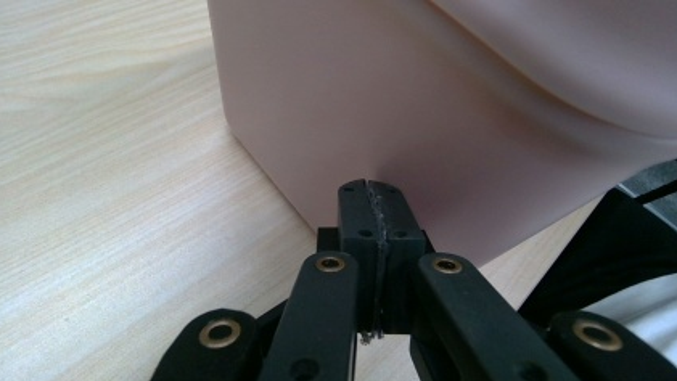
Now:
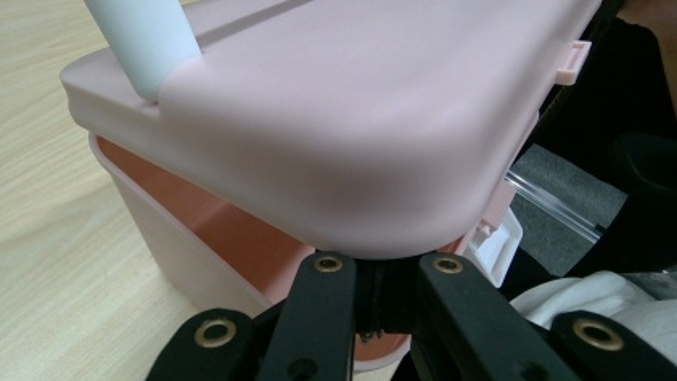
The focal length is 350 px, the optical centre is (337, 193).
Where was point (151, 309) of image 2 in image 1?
[222, 173]
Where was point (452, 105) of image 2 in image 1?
out of view
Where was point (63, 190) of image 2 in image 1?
[144, 38]
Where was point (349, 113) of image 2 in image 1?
out of view
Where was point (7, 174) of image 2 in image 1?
[90, 13]
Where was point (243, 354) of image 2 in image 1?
on the gripper
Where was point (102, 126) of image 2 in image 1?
out of view
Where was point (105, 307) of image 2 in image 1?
[170, 160]
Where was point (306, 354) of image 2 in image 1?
on the gripper
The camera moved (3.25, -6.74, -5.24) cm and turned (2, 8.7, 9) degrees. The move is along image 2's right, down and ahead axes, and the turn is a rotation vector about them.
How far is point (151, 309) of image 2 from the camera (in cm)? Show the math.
Same point in image 1: (222, 173)
Lens distortion: small
With the camera's turn undone = (222, 173) rotated by (-2, -8.7, -9) degrees = (159, 208)
Parallax in y = 208 - 309 = -101 px
Pixels from centre = 208 - 193 = 15 px
Depth = (focal length * move down - pixels from centre * move ahead) / parallax = (350 * (-6.74) - 15 * (-5.24)) / (-101) = (-2359 - (-78.6)) / (-101) = -2280.4 / (-101) = 22.6 cm
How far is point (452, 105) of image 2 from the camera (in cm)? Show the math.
Same point in image 1: out of view, so can't triangulate
Estimated depth ~ 7.4 cm
